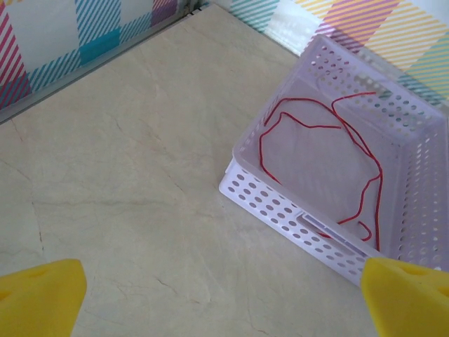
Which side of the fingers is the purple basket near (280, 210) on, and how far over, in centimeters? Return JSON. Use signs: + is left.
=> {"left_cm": -6.4}
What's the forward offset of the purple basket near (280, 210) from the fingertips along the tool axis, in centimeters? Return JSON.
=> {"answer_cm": 17.5}
